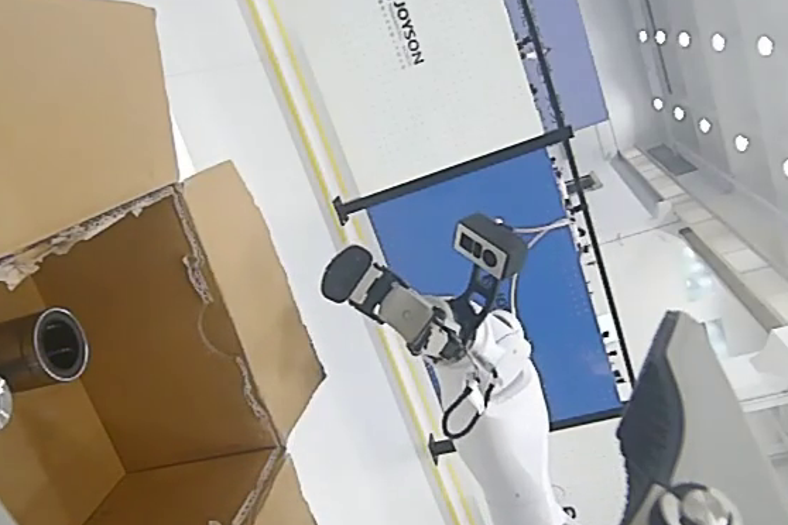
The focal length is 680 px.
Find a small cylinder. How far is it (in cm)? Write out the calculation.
Pixel: (40, 347)
Edges: (12, 320), (31, 388)
Size in pixels = sqrt((31 - 12)^2 + (388 - 320)^2) = 71 px
True size: about 4.7 cm
Distance = focal length * true size / size in pixels = 680 * 4.7 / 71 = 45.0 cm
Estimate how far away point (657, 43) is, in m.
7.41
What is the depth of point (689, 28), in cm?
727.1
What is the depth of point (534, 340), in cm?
328.8
